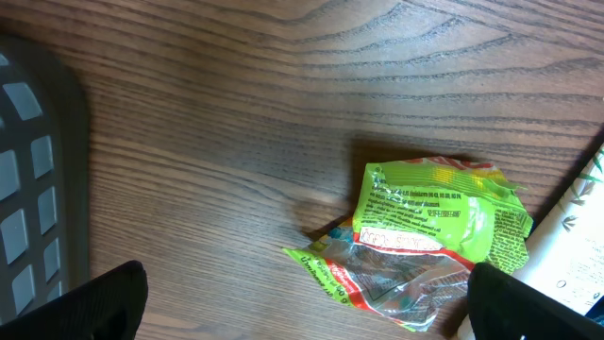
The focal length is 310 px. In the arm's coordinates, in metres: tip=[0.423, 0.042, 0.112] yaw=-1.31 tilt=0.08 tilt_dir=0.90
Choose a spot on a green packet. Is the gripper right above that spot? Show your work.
Green packet: at (439, 208)
Going straight down, the gripper lands at: (311, 153)
Gap right in the picture ~ 0.068 m
Gap up in the picture ~ -0.010 m
Picture right, in the arm's axes = (cos(yaw), sin(yaw)) = (cos(-1.31), sin(-1.31)) = (0.258, -0.966)
Picture up, in the arm's axes = (-sin(yaw), cos(yaw)) = (0.966, 0.258)
Move = gap right * picture right + gap up * picture up = 0.068 * (0.258, -0.966) + (-0.010) * (0.966, 0.258) = (0.008, -0.068) m
New position = tip + move = (0.423, 0.042) + (0.008, -0.068) = (0.431, -0.026) m
Distance to move = sqrt(0.008**2 + (-0.068)**2) = 0.068 m
Lined up (within 0.02 m)? 0.068 >= 0.02, so no
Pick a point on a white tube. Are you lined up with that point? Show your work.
White tube: at (562, 270)
Going straight down, the gripper lands at: (311, 153)
Gap right in the picture ~ 0.170 m
Gap up in the picture ~ -0.068 m
Picture right, in the arm's axes = (cos(yaw), sin(yaw)) = (cos(-1.31), sin(-1.31)) = (0.258, -0.966)
Picture up, in the arm's axes = (-sin(yaw), cos(yaw)) = (0.966, 0.258)
Move = gap right * picture right + gap up * picture up = 0.170 * (0.258, -0.966) + (-0.068) * (0.966, 0.258) = (-0.022, -0.182) m
New position = tip + move = (0.423, 0.042) + (-0.022, -0.182) = (0.401, -0.140) m
Distance to move = sqrt((-0.022)**2 + (-0.182)**2) = 0.183 m
Lined up (within 0.02 m)? 0.183 >= 0.02, so no
